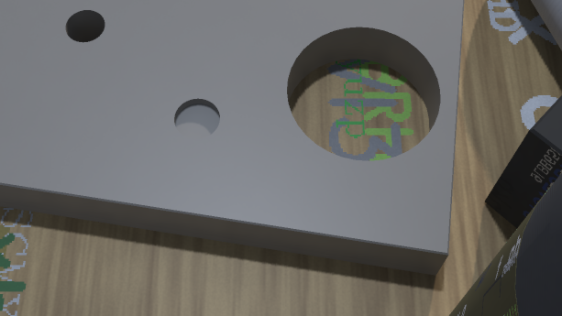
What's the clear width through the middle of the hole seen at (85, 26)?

Roughly 1.3 centimeters.

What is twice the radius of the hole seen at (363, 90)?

Roughly 5.1 centimeters.

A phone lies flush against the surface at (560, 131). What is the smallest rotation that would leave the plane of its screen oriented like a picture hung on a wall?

Roughly 90 deg.

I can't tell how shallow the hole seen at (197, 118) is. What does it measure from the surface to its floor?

Roughly 0.3 centimeters.

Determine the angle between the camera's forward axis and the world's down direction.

Roughly 25 deg.

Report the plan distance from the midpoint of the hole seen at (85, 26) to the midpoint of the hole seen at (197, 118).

Roughly 5.4 centimeters.

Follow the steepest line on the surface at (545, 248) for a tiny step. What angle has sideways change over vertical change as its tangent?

Roughly 1 deg.

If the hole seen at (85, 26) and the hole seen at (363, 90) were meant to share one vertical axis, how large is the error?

Roughly 9.8 centimeters.

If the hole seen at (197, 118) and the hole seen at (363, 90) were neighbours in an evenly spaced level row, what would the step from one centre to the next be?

Roughly 5.6 centimeters.

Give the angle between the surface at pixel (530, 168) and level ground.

Roughly 90 deg.

